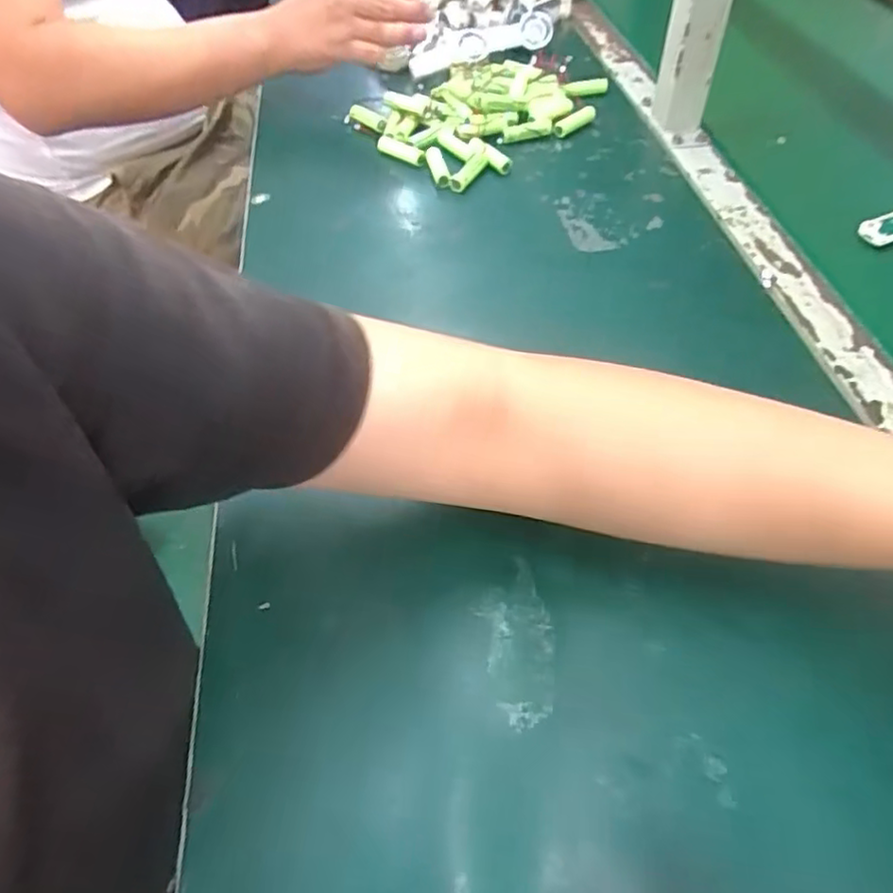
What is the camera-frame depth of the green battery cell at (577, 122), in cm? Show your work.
Edges: (553, 133), (595, 110)
Actual size parallel to the image plane ~ 4.8 cm
Size in pixels = sqrt((595 - 553)**2 + (133 - 110)**2) = 48 px
Focal length ~ 650 px
Distance from the camera = focal length * actual size / size in pixels = 650 * 4.8 / 48 = 65.0 cm
